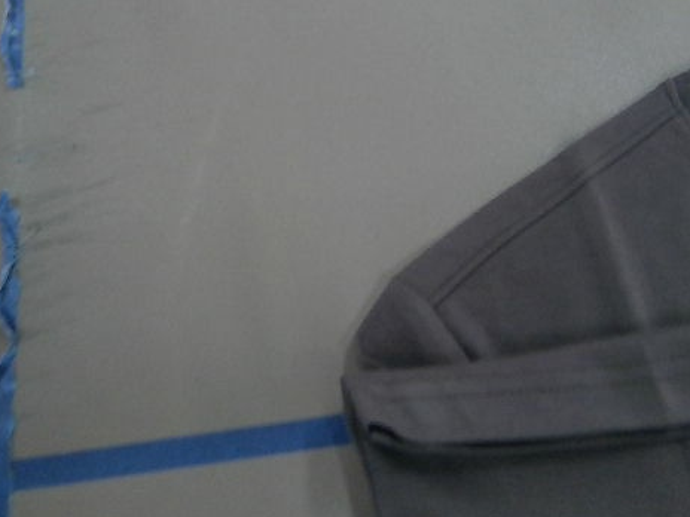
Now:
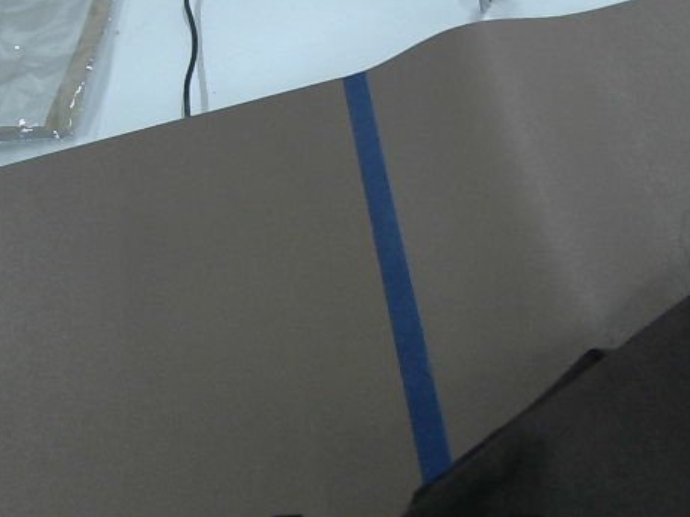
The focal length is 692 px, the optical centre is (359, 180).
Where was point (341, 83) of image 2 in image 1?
out of view
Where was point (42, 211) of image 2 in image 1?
out of view
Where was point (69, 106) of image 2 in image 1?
out of view
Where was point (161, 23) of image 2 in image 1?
out of view
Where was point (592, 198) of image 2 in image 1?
out of view
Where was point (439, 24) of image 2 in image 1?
out of view
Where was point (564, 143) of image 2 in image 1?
out of view
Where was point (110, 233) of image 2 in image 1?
out of view
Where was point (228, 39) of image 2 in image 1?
out of view
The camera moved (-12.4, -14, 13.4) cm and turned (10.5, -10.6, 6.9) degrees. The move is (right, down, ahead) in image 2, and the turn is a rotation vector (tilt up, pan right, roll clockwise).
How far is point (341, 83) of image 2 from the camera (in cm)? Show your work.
In image 1: out of view, so can't triangulate
Estimated depth ≈ 29.2 cm
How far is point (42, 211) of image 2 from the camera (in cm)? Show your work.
In image 1: out of view, so can't triangulate
Estimated depth ≈ 29.2 cm
